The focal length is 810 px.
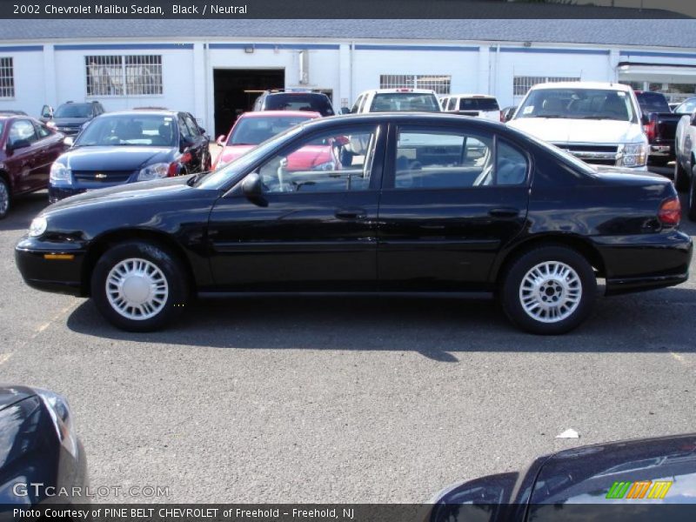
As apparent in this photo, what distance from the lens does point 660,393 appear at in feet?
17.2

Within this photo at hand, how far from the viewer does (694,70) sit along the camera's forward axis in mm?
35344

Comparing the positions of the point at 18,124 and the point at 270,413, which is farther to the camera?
the point at 18,124

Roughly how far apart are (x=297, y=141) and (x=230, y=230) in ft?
2.85

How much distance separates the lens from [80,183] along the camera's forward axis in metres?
10.5

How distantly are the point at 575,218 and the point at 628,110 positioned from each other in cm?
664

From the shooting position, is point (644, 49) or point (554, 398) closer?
point (554, 398)

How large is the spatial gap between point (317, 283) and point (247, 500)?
2675mm

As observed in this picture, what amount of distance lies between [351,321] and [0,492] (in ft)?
14.9

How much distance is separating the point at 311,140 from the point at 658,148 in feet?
39.2

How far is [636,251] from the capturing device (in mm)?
6309

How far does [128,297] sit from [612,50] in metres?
31.4

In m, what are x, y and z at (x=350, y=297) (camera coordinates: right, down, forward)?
(0.02, 0.29, 6.52)

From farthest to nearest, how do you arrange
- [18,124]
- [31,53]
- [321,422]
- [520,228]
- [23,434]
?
[31,53] → [18,124] → [520,228] → [321,422] → [23,434]

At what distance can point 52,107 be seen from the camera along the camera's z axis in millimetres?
31734

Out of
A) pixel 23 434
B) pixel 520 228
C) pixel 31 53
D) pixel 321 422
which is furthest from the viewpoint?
pixel 31 53

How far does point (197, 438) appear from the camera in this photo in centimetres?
455

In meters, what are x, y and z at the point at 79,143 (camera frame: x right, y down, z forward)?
(-3.87, -1.69, 11.72)

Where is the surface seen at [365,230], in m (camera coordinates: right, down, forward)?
(0.14, -0.24, 6.23)

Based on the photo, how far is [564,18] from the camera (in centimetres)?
3709

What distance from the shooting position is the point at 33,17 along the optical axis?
3450 cm

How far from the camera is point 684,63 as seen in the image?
3547 cm
